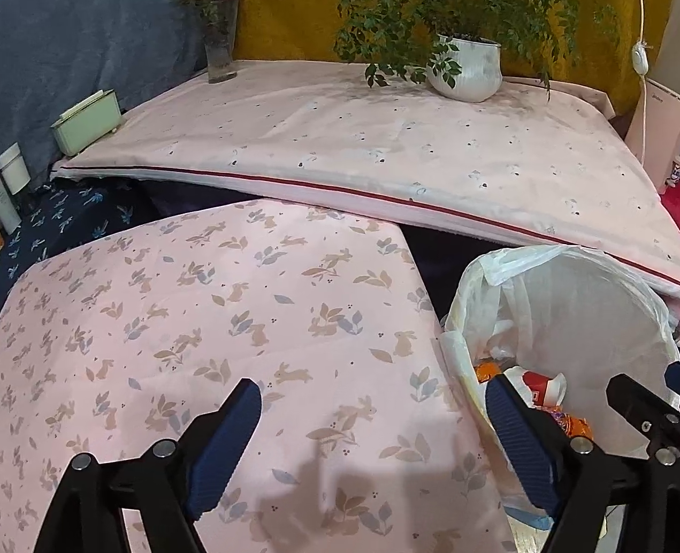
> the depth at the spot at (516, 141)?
44.3 cm
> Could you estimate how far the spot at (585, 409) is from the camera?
30.9 cm
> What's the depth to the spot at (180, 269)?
33.4 cm
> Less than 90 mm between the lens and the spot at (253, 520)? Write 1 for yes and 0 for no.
0
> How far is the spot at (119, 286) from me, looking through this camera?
32.3 cm
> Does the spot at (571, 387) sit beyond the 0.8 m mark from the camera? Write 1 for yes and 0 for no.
0
